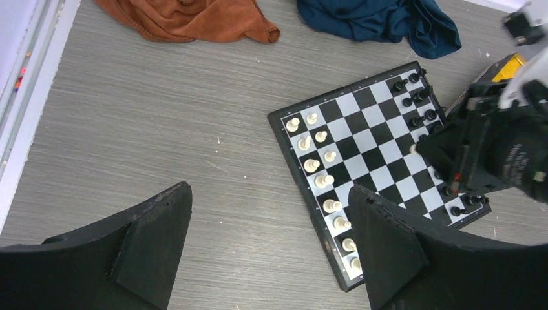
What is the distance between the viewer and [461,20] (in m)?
0.53

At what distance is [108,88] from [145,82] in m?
0.05

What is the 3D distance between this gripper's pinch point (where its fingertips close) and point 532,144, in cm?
19.7

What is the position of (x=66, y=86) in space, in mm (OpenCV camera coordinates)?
(-296, -101, 394)

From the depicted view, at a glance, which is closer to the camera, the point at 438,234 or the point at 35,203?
the point at 438,234

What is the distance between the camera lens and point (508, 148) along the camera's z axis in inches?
8.37

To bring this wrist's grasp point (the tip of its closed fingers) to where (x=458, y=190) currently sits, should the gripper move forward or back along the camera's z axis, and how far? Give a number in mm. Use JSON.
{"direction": "forward", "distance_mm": 104}

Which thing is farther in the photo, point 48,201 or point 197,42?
point 197,42

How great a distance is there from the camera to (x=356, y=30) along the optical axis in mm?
461

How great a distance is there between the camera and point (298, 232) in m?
0.41

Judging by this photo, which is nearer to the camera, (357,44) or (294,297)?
(294,297)

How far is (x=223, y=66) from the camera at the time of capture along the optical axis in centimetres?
43.8

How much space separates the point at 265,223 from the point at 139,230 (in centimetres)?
32.5

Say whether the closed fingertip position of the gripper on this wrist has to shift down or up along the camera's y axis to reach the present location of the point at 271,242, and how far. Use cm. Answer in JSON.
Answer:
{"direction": "down", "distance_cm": 10.6}

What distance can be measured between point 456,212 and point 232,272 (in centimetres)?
35.5

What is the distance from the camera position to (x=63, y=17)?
41.1cm

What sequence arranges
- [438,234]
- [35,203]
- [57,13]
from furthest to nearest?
[57,13] > [35,203] > [438,234]

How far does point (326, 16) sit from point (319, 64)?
3.01 inches

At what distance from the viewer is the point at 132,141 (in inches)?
15.60

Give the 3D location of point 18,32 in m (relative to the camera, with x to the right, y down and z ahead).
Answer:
(-0.368, -0.179, 0.399)

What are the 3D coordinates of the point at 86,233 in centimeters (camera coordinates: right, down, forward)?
(-5.4, 2.2, 8.0)

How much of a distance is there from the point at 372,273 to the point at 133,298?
0.09 m

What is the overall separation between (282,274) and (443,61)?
47.0 cm

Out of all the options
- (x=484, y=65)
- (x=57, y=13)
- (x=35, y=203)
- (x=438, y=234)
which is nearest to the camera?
(x=438, y=234)

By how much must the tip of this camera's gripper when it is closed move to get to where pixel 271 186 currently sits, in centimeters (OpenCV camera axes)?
(-0.2, 2.6, 26.8)

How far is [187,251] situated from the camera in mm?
383

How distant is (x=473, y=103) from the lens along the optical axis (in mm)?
219
